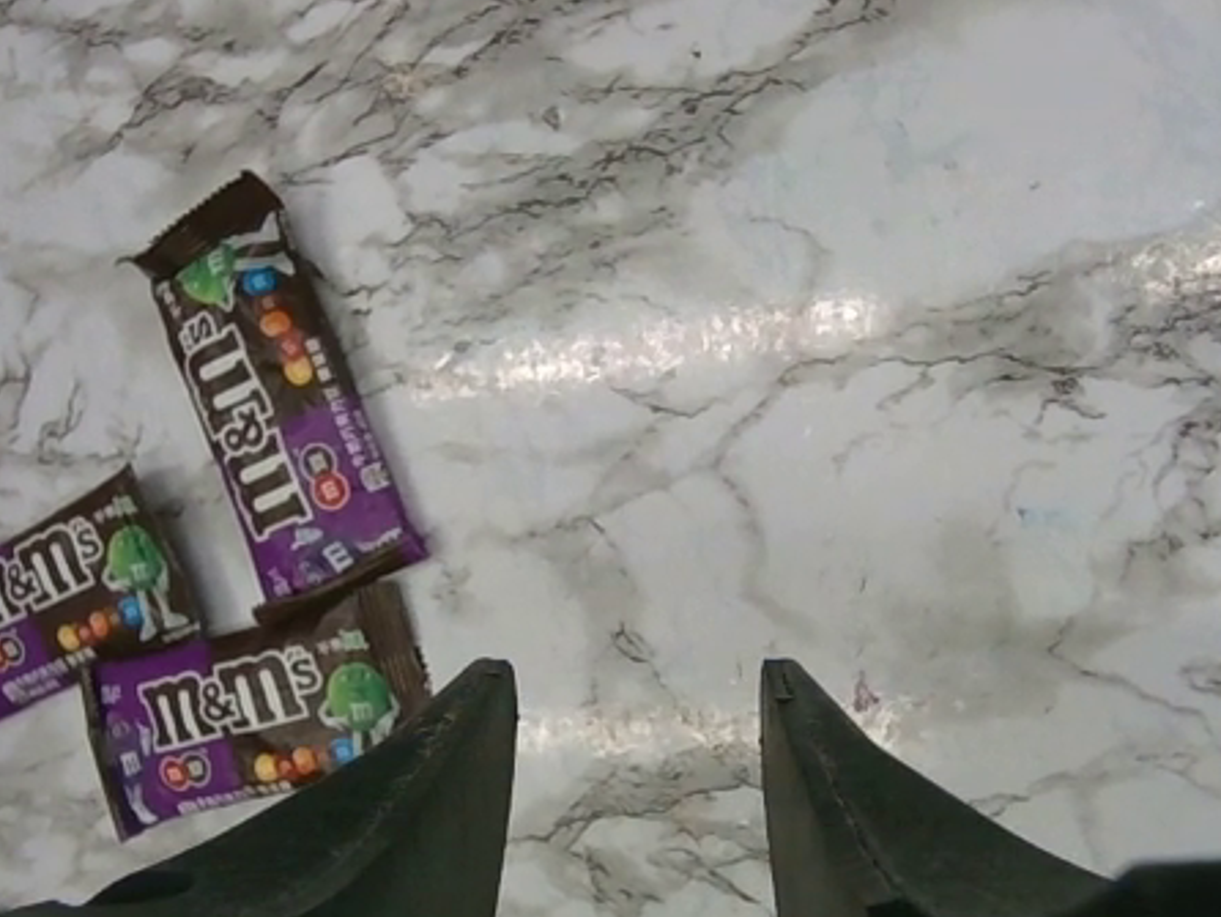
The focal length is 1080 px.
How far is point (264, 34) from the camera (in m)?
0.333
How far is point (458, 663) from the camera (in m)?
0.335
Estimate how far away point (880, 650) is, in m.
0.288
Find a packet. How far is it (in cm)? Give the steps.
Pixel: (88, 584)
Edges: (12, 540), (73, 677)
Span in the image = √((73 - 12)² + (677 - 540)²) = 150 px
True span ≈ 5.3 cm
Distance = focal length · true span / span in the image = 1080 · 5.3 / 150 = 38.2 cm
